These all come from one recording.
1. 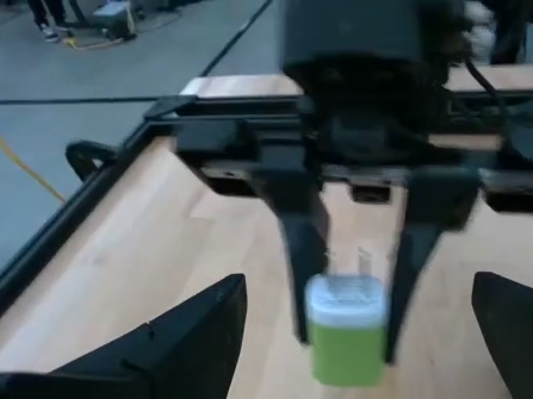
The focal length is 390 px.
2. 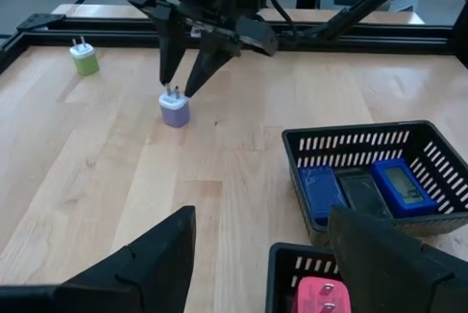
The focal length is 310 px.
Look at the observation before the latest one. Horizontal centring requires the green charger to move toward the left.
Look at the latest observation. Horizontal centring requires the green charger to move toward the right.
